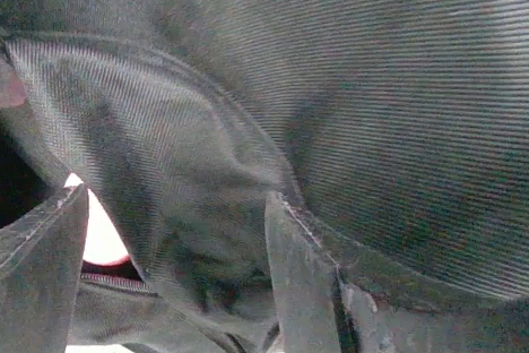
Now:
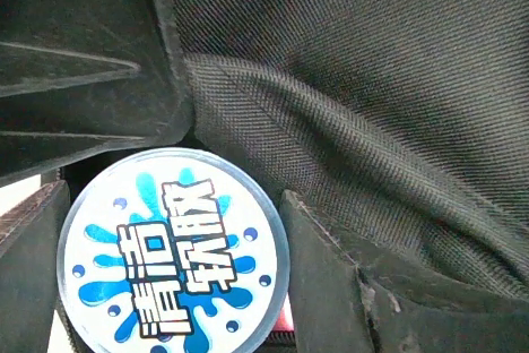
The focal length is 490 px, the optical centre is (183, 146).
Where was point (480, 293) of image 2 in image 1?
on the gripper
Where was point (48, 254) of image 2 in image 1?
moved
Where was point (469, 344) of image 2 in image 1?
on the gripper
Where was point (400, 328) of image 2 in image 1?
on the gripper
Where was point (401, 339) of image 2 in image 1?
on the gripper
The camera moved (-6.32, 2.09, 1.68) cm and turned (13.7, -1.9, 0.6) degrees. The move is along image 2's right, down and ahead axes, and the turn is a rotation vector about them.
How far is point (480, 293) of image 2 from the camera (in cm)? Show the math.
Same point in image 1: it moves with the camera, so can't triangulate
Estimated depth ≈ 7.4 cm
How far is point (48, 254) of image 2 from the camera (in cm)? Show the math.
Same point in image 1: it moved, so can't triangulate
Estimated depth ≈ 12.2 cm
